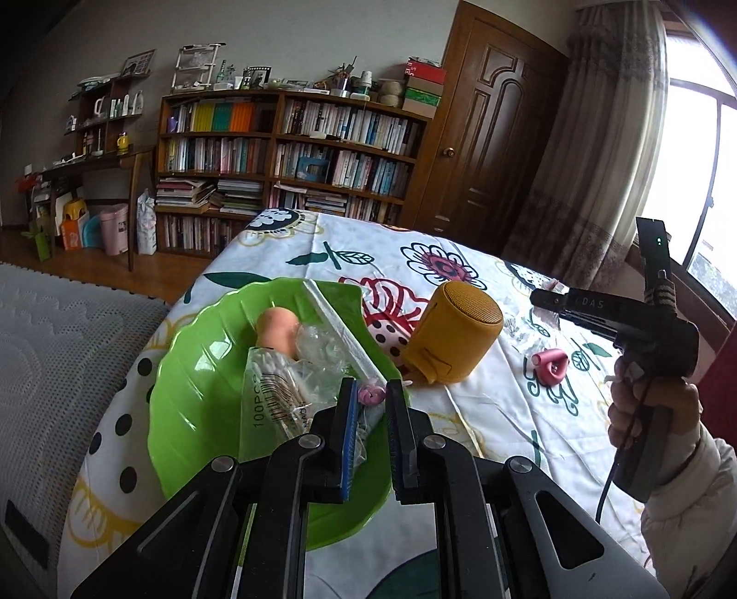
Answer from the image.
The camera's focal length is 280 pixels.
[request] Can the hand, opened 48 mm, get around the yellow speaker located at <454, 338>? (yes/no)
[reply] No.
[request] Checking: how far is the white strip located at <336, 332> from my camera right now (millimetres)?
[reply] 217 mm.
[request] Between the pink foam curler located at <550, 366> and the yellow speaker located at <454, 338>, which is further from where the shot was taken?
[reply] The pink foam curler.
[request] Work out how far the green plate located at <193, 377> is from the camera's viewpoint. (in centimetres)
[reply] 17.5 cm.
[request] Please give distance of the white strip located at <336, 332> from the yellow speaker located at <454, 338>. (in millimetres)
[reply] 96 mm.
